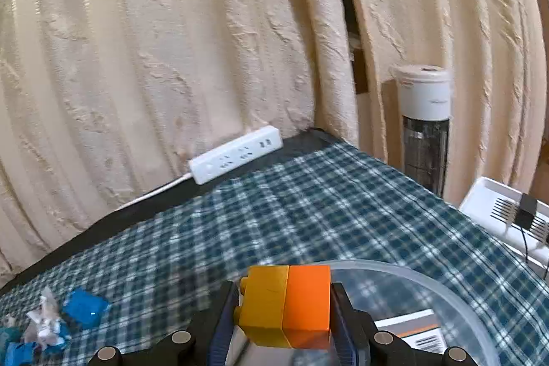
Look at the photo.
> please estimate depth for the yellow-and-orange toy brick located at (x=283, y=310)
10.2 centimeters
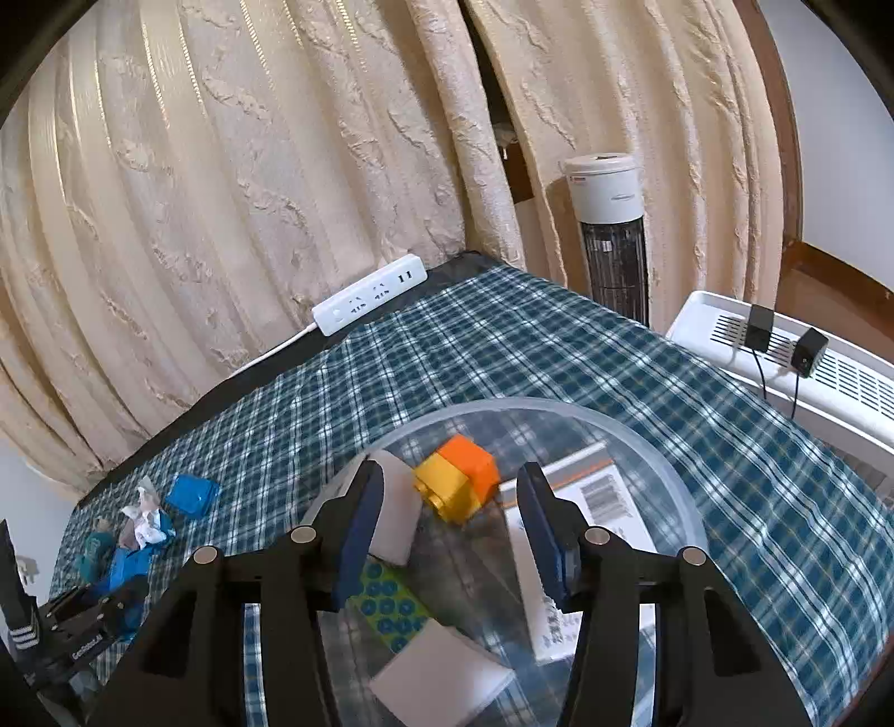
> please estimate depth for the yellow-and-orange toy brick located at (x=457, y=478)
18.5 centimeters
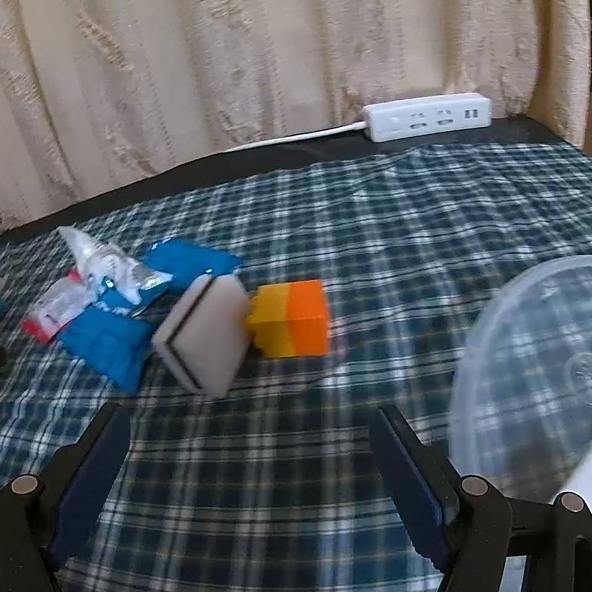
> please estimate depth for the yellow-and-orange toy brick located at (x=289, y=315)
20.2 centimeters
